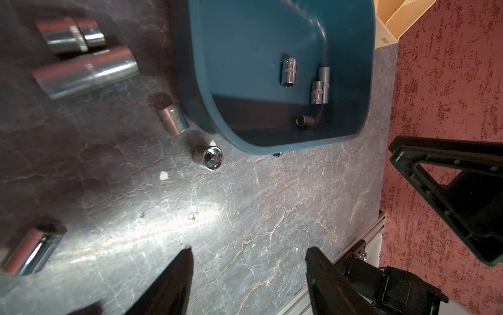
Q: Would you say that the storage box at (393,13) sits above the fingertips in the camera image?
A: Yes.
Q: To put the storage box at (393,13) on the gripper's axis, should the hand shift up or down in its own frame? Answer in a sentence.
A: To aim directly at the storage box at (393,13), the end effector must shift, in its own frame, up.
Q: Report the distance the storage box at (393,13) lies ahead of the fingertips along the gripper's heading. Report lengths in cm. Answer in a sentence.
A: The along-axis distance from the fingertips to the storage box at (393,13) works out to 29.5 centimetres.
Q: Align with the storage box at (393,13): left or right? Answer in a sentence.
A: With respect to the fingers, the storage box at (393,13) is located on the right.
